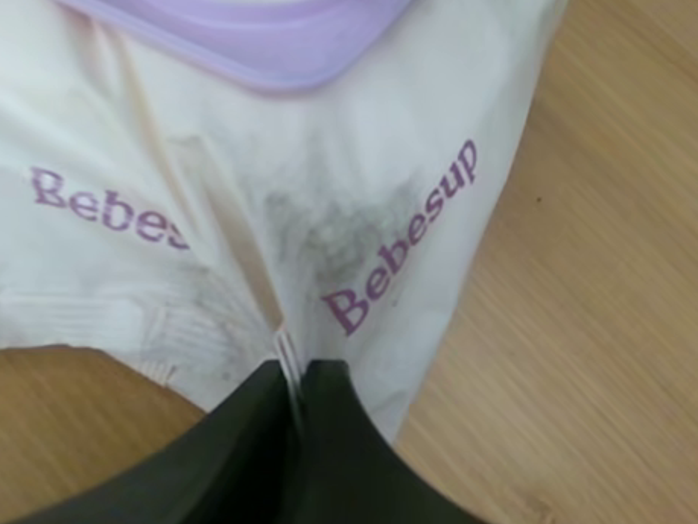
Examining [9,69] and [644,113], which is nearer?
[9,69]

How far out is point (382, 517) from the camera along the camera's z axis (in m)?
0.063

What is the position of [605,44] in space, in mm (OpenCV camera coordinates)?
(116, -99, 258)

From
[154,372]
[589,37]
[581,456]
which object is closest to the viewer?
[154,372]

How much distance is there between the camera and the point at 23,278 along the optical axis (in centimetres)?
13.8

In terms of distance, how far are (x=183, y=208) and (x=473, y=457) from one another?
0.101m

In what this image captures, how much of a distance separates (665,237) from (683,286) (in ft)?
0.064

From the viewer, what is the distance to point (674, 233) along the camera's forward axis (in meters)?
0.216

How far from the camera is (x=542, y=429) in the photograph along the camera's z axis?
0.168 metres

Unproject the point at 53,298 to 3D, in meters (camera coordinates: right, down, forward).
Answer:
(-0.069, 0.008, 0.141)

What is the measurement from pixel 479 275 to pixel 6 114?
0.436 ft

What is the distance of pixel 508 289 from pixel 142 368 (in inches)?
4.31

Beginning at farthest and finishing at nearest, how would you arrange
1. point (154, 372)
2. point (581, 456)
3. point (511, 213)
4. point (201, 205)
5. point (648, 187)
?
1. point (648, 187)
2. point (511, 213)
3. point (581, 456)
4. point (154, 372)
5. point (201, 205)

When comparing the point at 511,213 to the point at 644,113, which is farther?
the point at 644,113

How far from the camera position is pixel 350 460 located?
0.081 meters

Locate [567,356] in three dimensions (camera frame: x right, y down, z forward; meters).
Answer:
(0.067, 0.029, 0.181)

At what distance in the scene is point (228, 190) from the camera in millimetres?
112

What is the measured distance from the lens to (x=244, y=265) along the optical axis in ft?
0.369

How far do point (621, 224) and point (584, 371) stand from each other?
6.3 centimetres

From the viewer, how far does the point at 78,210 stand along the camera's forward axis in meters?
0.124

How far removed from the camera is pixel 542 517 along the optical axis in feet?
0.515

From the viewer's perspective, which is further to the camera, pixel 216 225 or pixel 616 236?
pixel 616 236

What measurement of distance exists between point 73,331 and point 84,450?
1.07 inches
